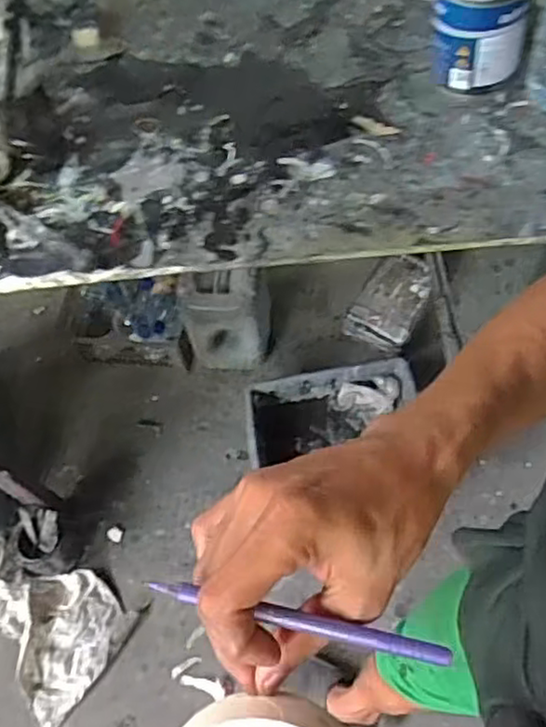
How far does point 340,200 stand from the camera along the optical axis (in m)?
0.74

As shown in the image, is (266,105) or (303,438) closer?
(266,105)

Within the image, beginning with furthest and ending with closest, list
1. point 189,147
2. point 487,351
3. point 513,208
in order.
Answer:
point 189,147 > point 513,208 > point 487,351

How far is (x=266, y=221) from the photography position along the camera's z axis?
731 millimetres

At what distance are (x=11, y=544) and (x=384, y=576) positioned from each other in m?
1.38

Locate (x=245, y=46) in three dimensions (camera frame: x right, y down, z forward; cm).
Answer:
(-3.9, -44.2, 89.6)

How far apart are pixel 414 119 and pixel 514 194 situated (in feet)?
0.54

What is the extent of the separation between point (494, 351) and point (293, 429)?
1202 mm

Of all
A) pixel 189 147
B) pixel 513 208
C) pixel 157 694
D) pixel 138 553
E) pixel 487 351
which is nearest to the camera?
pixel 487 351

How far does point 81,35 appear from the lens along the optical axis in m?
0.90

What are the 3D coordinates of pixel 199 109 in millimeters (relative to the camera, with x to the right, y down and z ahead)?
(-95, -329, 837)

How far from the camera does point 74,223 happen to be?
0.75 m

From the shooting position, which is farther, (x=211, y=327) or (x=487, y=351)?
(x=211, y=327)

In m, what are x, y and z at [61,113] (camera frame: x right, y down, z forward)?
(-0.279, -0.330, 0.864)

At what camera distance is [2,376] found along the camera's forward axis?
164.0 cm

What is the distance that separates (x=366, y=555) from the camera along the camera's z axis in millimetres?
271

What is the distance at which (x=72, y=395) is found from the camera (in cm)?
170.2

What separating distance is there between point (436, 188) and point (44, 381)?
1.24 m

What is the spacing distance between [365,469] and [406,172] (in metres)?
0.55

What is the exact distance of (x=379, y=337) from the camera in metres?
1.63

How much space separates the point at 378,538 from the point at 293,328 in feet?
4.78

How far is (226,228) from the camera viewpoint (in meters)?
0.73

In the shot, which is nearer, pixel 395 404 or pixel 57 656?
pixel 57 656
